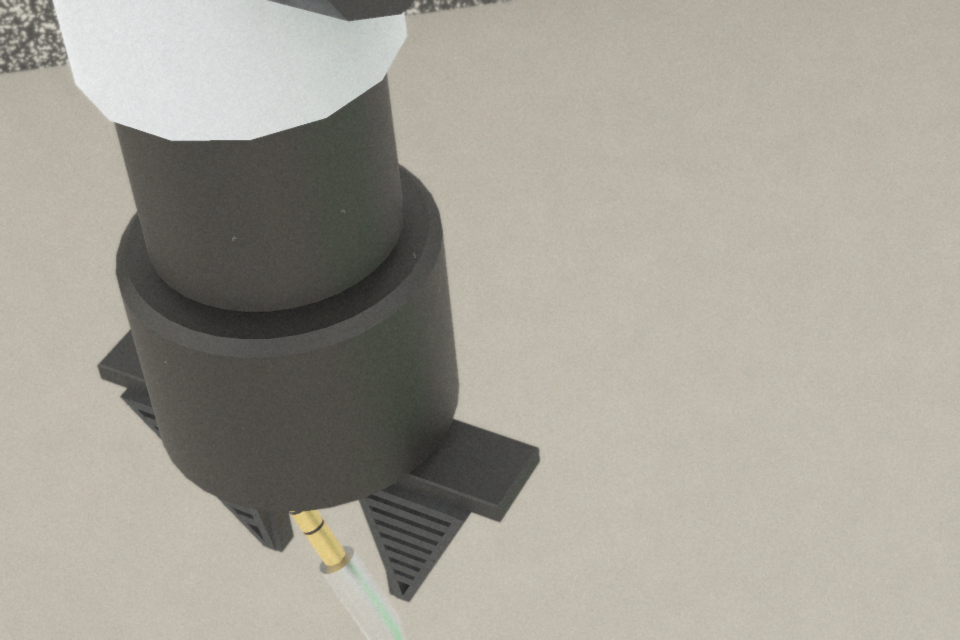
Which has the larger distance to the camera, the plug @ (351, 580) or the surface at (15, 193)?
surface at (15, 193)
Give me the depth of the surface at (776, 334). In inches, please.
82.7
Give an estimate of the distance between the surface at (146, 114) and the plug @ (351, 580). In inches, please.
7.1
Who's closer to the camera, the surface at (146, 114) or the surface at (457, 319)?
surface at (146, 114)
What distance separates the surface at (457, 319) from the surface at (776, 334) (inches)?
14.7
